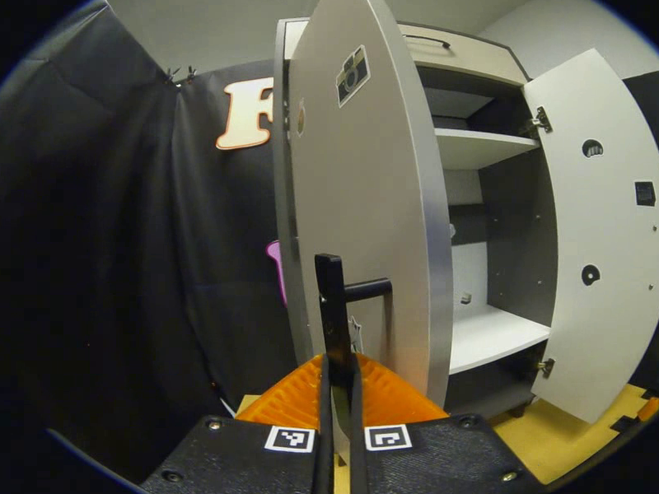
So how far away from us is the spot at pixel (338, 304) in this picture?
About 108 mm
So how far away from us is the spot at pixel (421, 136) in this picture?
About 110 mm
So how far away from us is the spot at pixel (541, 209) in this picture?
About 386 mm
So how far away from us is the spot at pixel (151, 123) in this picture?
About 528 mm
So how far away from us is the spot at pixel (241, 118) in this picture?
About 656 mm
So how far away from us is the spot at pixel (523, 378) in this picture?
About 422 mm
